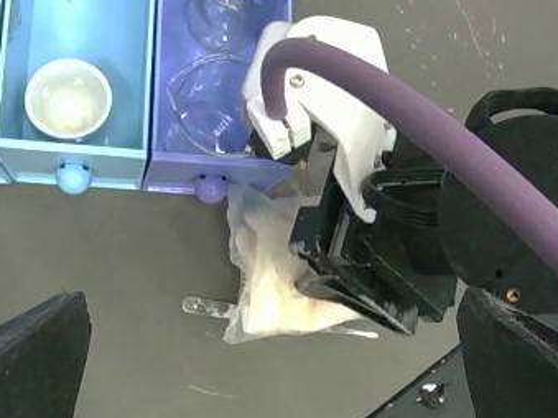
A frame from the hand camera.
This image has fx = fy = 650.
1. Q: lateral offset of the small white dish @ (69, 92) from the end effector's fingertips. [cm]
11.2 cm to the left.
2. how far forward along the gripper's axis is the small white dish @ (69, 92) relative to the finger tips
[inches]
~8.0 in.
